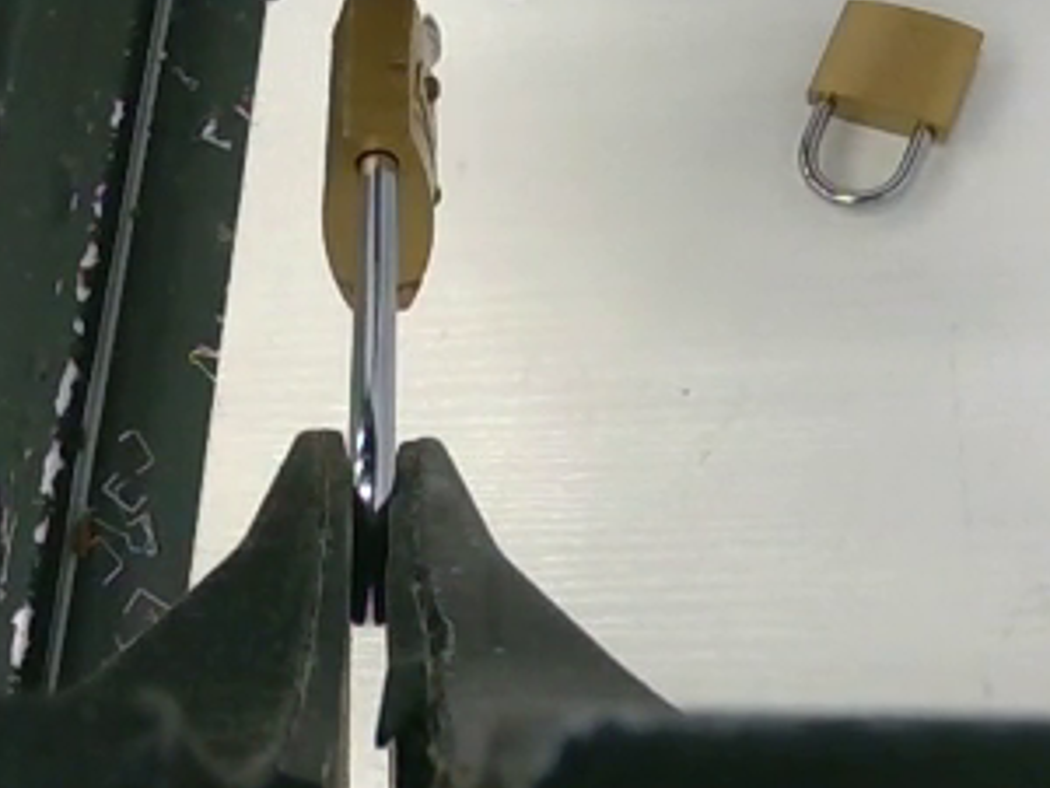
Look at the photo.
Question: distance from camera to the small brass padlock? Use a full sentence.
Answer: The depth at the small brass padlock is 0.354 m.

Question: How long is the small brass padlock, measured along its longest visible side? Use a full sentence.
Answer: At full length, the small brass padlock measures close to 0.055 m.

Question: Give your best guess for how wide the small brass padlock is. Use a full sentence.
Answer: To grasp the small brass padlock, the gripper must open about 0.036 m.

